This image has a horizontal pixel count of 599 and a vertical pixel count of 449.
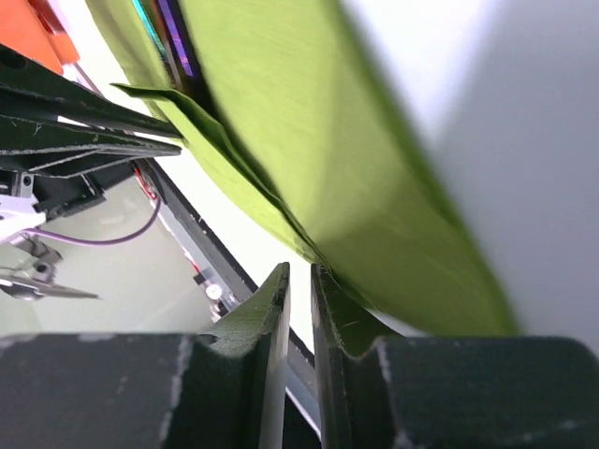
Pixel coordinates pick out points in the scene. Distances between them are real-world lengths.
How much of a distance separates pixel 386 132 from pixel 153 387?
0.187ft

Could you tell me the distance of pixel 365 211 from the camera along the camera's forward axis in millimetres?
93

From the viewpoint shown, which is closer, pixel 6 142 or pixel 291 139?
pixel 291 139

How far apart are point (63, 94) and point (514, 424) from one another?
21.0 cm

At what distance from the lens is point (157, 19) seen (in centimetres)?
12.7

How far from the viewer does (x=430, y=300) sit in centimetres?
9.1

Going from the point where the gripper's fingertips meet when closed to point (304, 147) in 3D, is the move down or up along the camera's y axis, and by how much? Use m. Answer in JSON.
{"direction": "up", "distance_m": 0.039}

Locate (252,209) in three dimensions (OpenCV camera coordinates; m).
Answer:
(-0.023, -0.008, 0.166)

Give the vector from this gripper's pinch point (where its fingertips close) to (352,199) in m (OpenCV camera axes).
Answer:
(0.014, -0.024, -0.055)

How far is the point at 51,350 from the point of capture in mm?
34

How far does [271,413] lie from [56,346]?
0.056 metres

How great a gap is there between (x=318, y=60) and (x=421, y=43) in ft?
0.082

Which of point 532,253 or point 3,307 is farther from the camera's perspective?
point 3,307

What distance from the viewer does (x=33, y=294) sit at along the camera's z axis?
829 mm

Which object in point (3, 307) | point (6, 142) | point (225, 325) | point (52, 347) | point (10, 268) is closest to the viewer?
point (52, 347)

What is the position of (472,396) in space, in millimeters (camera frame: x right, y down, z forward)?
(14, 15, 31)

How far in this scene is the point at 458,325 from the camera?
0.287 ft

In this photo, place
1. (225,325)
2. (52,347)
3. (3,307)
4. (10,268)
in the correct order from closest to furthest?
(52,347) → (225,325) → (10,268) → (3,307)

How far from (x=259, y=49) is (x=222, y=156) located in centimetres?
6.6

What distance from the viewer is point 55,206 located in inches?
18.49

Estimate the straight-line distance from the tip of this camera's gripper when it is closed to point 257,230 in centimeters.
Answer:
6.6

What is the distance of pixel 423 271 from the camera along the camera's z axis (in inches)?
3.39

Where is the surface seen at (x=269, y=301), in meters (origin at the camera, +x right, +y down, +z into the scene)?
(-0.009, 0.020, 0.100)

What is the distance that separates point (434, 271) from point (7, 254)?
1.086 metres

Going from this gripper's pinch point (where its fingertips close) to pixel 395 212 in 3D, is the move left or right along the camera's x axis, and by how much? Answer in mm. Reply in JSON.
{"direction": "right", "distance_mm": 22}

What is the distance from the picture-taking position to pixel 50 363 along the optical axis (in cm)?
3.3

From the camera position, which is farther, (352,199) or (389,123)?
(352,199)
